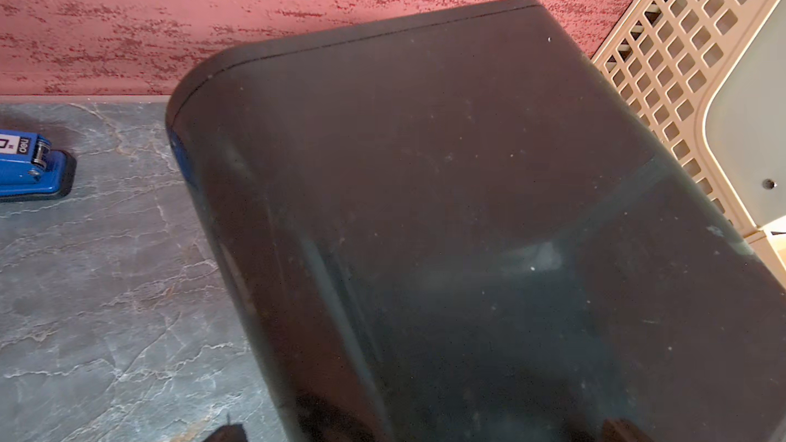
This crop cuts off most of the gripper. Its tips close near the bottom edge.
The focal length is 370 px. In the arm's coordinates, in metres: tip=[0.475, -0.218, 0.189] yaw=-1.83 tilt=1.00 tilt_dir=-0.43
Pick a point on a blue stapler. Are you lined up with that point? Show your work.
Blue stapler: pixel (1, 161)
Where the gripper would land, going straight down: (424, 439)
Gap right in the image ≈ -0.240 m
Gap up in the image ≈ 0.148 m
Image right, in the arm's axes = (cos(yaw), sin(yaw)) = (cos(-1.83), sin(-1.83)) = (-0.256, -0.967)
Image up, in the arm's axes = (-sin(yaw), cos(yaw)) = (0.967, -0.256)
Move = gap right × image right + gap up × image up = -0.240 × (-0.256, -0.967) + 0.148 × (0.967, -0.256) = (0.205, 0.194) m
Target = tip + move = (0.475, -0.218) + (0.205, 0.194) = (0.680, -0.024) m
Distance to move = √(0.205² + 0.194²) = 0.282 m
Lined up (within 0.02 m)? 0.282 ≥ 0.02, so no
